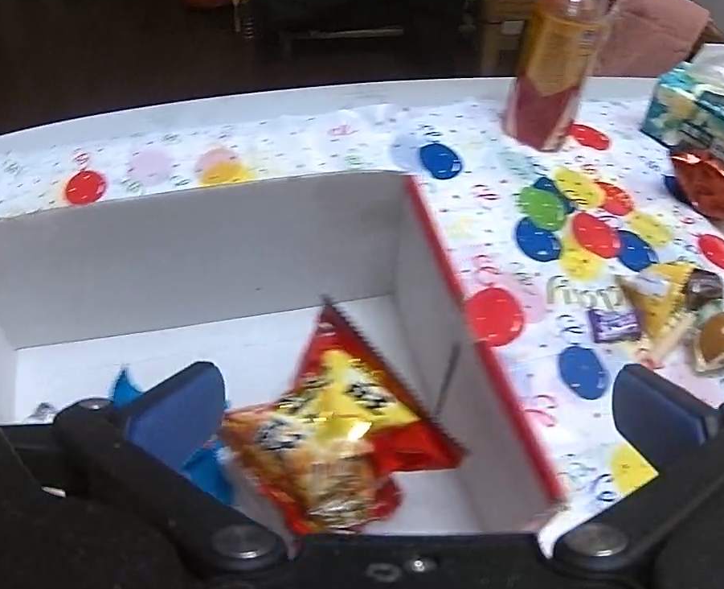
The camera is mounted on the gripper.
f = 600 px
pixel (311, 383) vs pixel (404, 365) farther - pixel (404, 365)
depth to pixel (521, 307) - 414 millimeters
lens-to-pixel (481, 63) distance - 892 millimeters
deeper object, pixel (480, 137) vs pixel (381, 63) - pixel (381, 63)
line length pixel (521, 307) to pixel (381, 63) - 1754 millimeters
